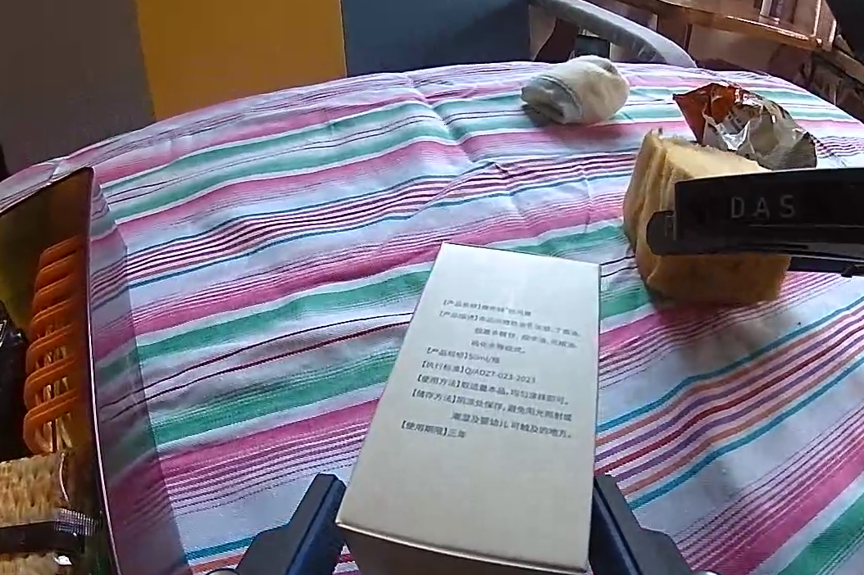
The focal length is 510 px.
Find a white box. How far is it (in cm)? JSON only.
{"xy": [466, 508], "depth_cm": 9.2}
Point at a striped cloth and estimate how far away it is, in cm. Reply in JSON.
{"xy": [284, 227], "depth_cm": 23.8}
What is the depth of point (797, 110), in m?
0.421
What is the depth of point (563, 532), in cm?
8.8
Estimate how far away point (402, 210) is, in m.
0.252
